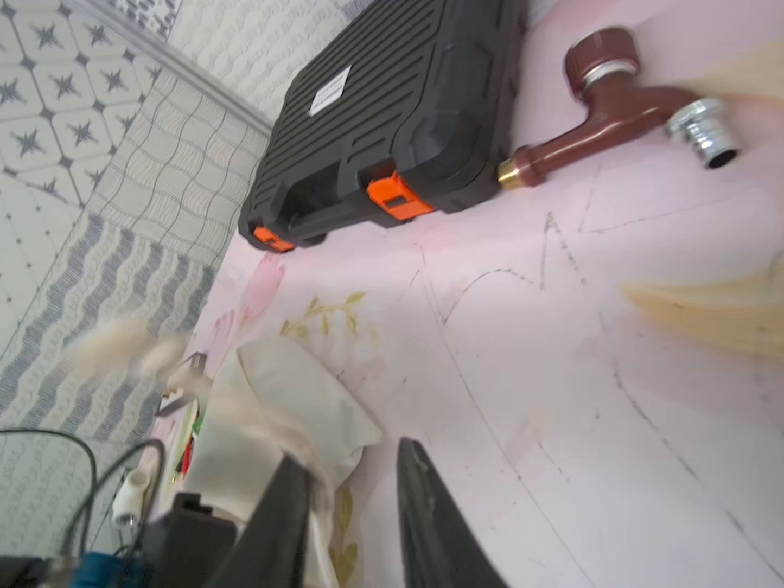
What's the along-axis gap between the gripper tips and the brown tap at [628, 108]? 158 mm
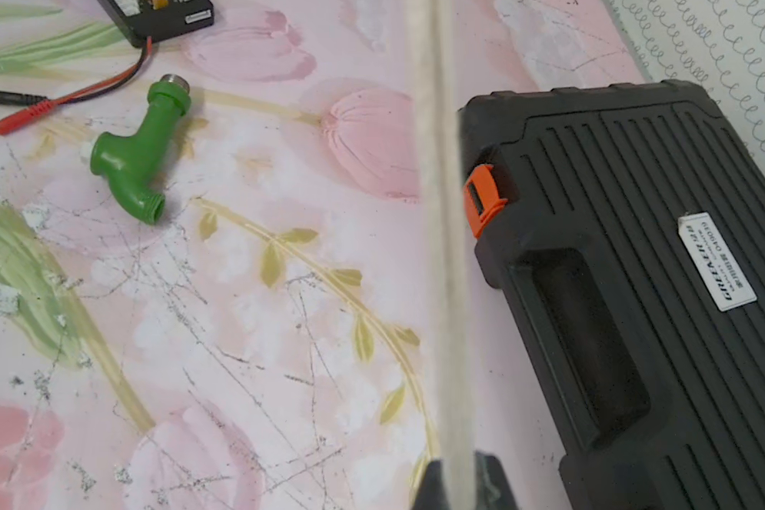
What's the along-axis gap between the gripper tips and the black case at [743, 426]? 166 mm
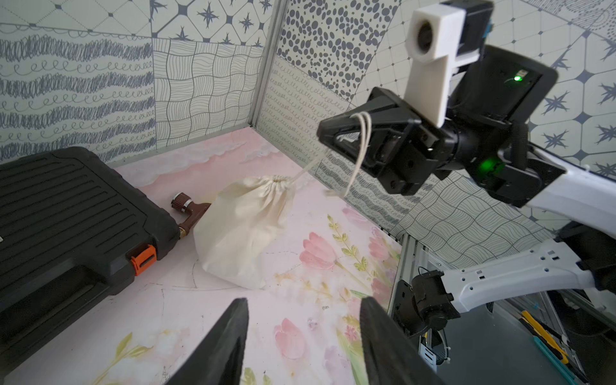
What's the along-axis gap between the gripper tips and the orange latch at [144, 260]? 209 mm
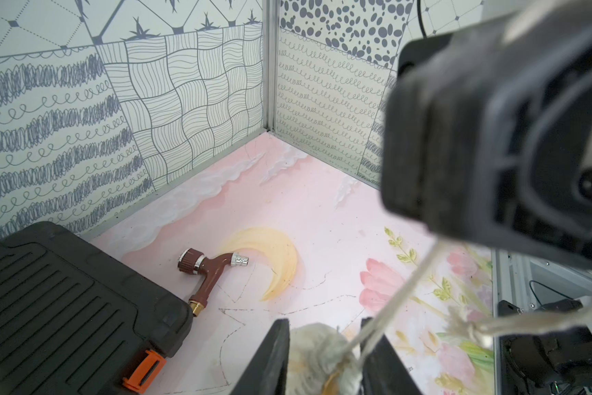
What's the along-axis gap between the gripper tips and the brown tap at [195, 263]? 239 mm
